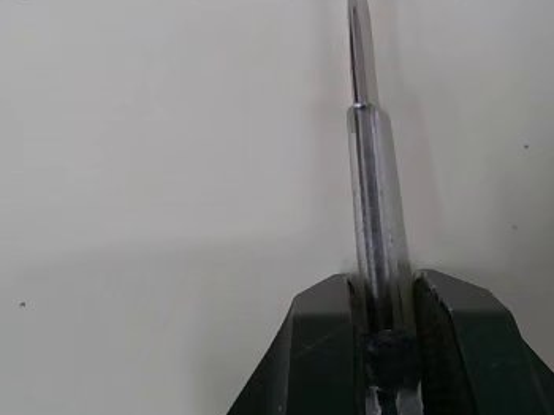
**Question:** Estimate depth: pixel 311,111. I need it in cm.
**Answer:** about 10.6 cm

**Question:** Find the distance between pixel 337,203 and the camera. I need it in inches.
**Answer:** about 4.0 in

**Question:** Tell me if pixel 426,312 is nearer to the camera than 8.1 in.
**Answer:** yes

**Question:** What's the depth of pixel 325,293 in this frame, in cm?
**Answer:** about 9.0 cm

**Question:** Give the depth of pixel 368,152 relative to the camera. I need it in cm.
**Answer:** about 10.3 cm

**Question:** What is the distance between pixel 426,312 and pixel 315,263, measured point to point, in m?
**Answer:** about 0.020 m

